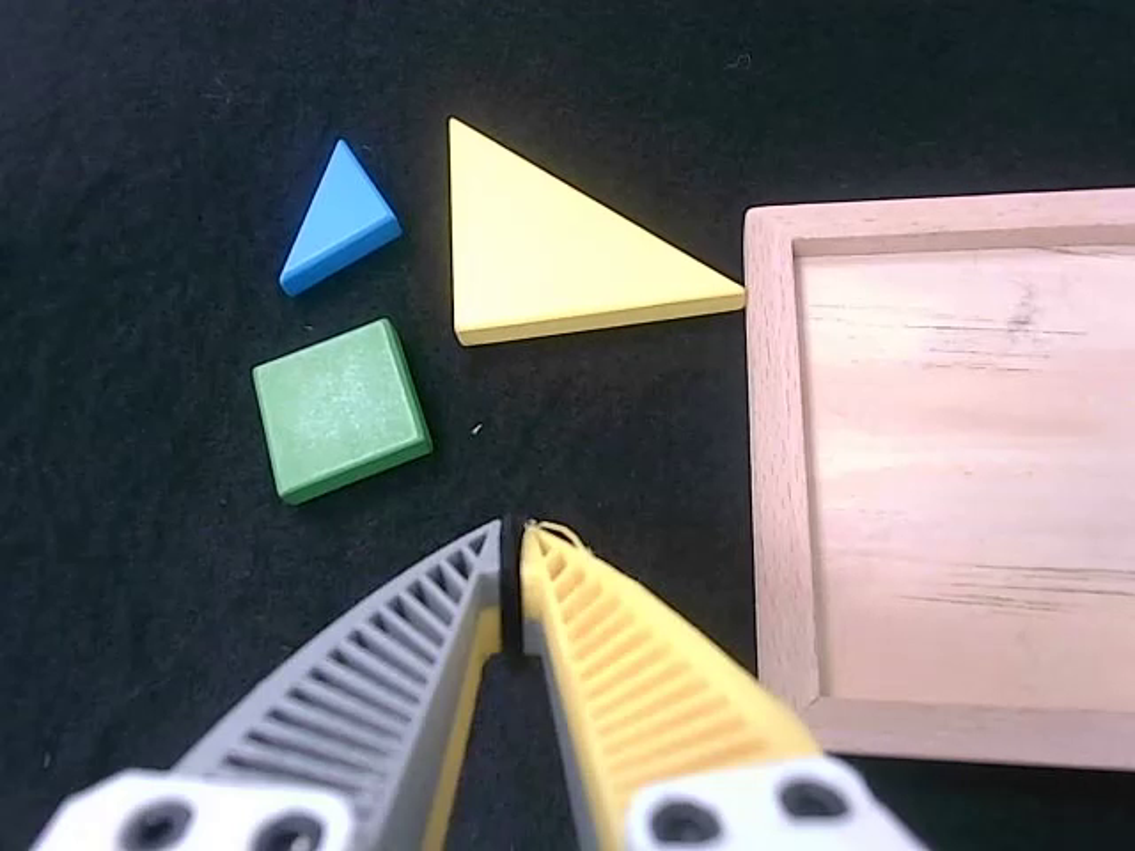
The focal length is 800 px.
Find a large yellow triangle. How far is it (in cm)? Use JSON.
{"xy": [545, 261], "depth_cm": 19.7}
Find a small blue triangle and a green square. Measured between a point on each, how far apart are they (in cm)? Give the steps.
Small blue triangle: at (348, 222), depth ≈ 20.7 cm
Green square: at (341, 412), depth ≈ 18.5 cm
Gap in the image plane ≈ 4.9 cm
Depth gap = 20.7 - 18.5 = 2.2 cm
Total distance = √(gap in the image plane² + depth gap²) = √(4.9² + 2.2²) = 5.4 cm
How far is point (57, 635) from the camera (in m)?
0.180
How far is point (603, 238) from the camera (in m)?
0.197
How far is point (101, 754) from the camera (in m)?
0.168
